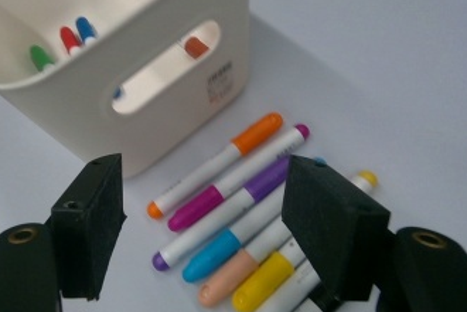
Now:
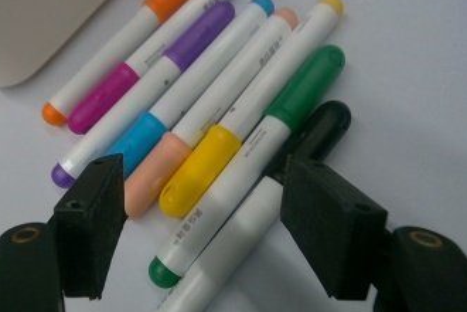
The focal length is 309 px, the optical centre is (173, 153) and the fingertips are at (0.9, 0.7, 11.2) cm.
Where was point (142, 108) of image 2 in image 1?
[224, 224]
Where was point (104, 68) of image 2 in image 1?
[197, 185]
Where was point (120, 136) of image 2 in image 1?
[206, 242]
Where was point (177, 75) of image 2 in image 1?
[252, 205]
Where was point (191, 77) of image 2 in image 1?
[262, 209]
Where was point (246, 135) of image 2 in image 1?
[298, 263]
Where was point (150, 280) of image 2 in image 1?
out of view
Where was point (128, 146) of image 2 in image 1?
[211, 251]
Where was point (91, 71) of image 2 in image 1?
[188, 186]
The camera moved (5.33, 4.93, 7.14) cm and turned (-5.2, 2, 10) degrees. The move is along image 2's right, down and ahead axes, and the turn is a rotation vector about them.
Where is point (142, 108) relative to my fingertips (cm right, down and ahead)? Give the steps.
Same point in image 1: (224, 224)
Lens distortion: small
Without the rotation = (224, 224) rotated by (5.2, -2, -10) degrees = (221, 186)
Shift in x = 221 - 142 = 79 px
Pixels from centre = 221 - 173 = 48 px
Depth = (focal length · move right - pixels from centre · move ahead) / shift = (309 · 5.33 - 48 · 7.14) / 79 = (1646.97 - 342.72) / 79 = 1304.25 / 79 = 16.5 cm
Right of the camera = (x - centre x) · depth / focal length = (142 - 173) · 16.5 / 309 = -1.7 cm
Down from the camera = (y - centre y) · depth / focal length = (108 - 153) · 16.5 / 309 = -2.4 cm
Offset = (right, down, depth) - fingertips = (-1.7, -2.4, 16.5) - (0.9, 0.7, 11.2) = (-2.6, -3.1, 5.3) cm
Between the fingers? no
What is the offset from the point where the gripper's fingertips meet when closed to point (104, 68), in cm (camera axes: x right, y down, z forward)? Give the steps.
Same point in image 1: (197, 185)
Lens distortion: small
Without the rotation = (197, 185) rotated by (5.2, -2, -10) degrees = (189, 153)
Shift in x = 189 - 104 = 85 px
Pixels from centre = 189 - 173 = 16 px
Depth = (focal length · move right - pixels from centre · move ahead) / shift = (309 · 5.33 - 16 · 7.14) / 85 = (1646.97 - 114.24) / 85 = 1532.73 / 85 = 18.0 cm
Right of the camera = (x - centre x) · depth / focal length = (104 - 173) · 18.0 / 309 = -4.0 cm
Down from the camera = (y - centre y) · depth / focal length = (68 - 153) · 18.0 / 309 = -5.0 cm
Offset = (right, down, depth) - fingertips = (-4.0, -5.0, 18.0) - (0.9, 0.7, 11.2) = (-4.9, -5.7, 6.8) cm
Between the fingers? no
